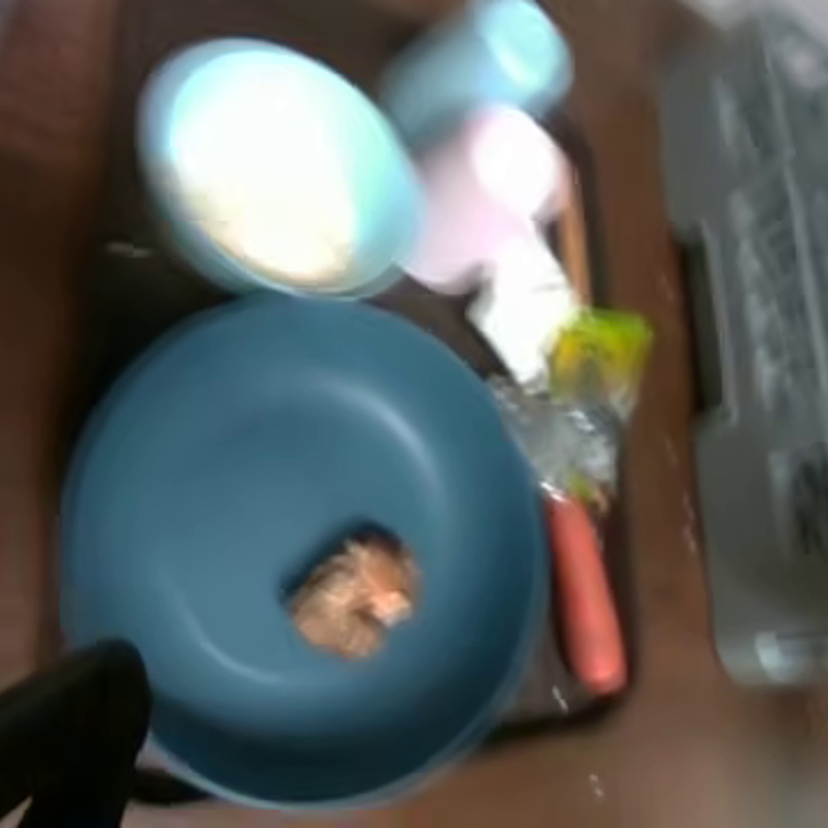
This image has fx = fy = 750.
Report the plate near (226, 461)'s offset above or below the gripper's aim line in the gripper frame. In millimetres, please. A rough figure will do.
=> 85mm down.
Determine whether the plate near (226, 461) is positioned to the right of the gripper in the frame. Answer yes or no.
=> No.
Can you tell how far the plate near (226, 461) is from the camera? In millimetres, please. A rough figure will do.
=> 319mm.
